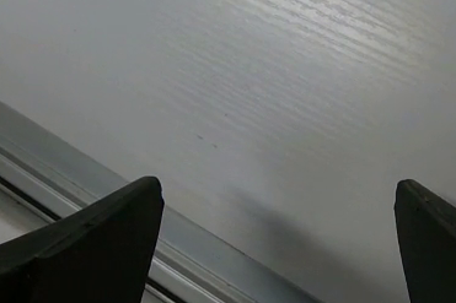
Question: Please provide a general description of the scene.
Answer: The photo shows a close view of a pale, mostly bare surface with a long edging running diagonally along the lower left. Two dark gripper fingers enter from the lower left and the right, and a soft shadow falls across the surface. No separate item is visible between the fingers.

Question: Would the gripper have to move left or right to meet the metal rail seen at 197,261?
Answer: Left

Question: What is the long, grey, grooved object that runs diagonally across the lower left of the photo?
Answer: It appears to be a metal rail or track.

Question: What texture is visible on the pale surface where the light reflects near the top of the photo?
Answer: Fine, wavy, grain-like ridges.

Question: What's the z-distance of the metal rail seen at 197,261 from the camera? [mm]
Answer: Approximately 201 mm

